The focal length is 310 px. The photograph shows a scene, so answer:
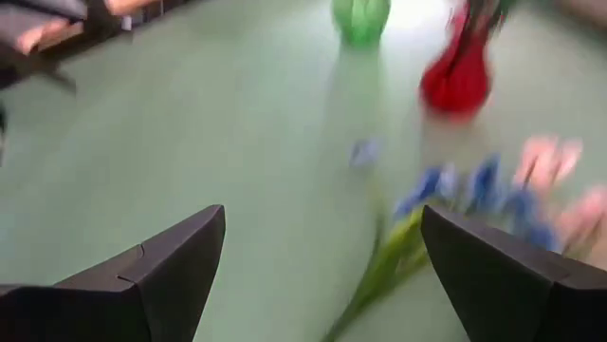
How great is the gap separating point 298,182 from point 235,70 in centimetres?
20.4

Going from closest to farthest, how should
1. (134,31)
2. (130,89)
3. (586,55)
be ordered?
(586,55)
(130,89)
(134,31)

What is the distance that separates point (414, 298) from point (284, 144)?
20.2 cm

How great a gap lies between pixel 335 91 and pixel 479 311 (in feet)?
1.068

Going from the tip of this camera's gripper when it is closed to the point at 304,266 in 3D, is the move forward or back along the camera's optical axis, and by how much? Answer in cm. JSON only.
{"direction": "forward", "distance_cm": 16.9}

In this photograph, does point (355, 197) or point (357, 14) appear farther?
point (357, 14)

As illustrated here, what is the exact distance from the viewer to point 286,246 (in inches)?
11.44

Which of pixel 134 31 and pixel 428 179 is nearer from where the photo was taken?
pixel 428 179

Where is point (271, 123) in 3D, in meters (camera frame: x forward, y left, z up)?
(0.370, 0.037, 0.053)

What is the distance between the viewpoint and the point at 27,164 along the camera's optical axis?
0.414 m

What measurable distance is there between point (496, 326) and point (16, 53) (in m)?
0.264

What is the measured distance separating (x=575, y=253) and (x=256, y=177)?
278 mm

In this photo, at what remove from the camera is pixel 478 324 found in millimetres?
80

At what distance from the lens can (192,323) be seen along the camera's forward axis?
8.2cm

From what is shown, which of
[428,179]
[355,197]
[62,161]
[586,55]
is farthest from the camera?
[62,161]

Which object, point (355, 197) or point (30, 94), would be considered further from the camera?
point (30, 94)

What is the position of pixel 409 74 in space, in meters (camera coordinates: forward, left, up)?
(0.370, -0.128, 0.113)

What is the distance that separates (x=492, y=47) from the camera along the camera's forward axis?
366 millimetres

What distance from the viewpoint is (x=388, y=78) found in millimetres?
372

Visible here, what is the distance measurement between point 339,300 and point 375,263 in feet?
0.143

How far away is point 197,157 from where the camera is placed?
14.38 inches

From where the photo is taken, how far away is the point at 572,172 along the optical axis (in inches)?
10.87

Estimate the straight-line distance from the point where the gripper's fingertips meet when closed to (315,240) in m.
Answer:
0.186

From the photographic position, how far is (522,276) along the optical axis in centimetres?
6.6

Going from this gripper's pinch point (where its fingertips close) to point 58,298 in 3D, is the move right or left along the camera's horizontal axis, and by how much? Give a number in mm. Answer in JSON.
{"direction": "left", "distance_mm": 44}

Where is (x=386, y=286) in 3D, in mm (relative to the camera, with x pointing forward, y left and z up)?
(248, -68, -95)

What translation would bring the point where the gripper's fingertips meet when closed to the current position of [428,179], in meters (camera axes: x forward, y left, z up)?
(0.128, -0.086, 0.010)
